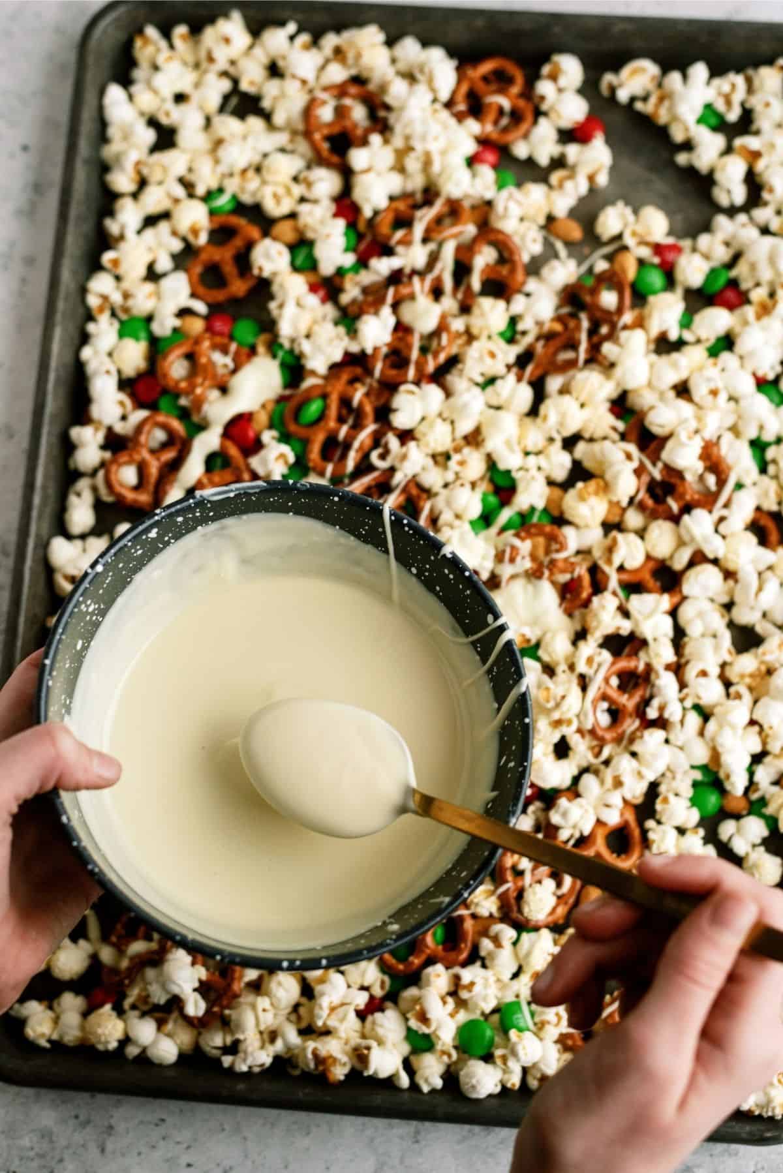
Distance (the bowl located at (371, 533), the pretzel located at (443, 950)) - 16.5 cm
longest extent of the pretzel located at (443, 950) - 4.4 cm
object width the bowl - 15.5 cm
depth of the pretzel located at (443, 950) - 61.1 cm
